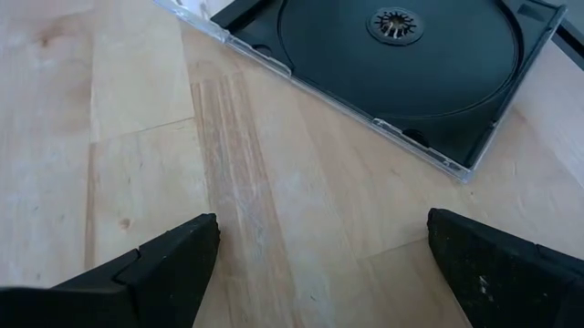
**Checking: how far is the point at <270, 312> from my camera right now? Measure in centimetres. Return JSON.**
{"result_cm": 9.8}

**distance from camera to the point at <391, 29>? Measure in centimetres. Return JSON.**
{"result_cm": 14.4}

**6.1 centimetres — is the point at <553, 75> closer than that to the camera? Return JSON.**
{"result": false}

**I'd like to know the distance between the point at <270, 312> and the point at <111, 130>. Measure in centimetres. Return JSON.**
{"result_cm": 10.3}

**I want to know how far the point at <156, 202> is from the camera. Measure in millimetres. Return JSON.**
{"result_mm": 115}

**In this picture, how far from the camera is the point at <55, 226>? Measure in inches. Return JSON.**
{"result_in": 4.5}

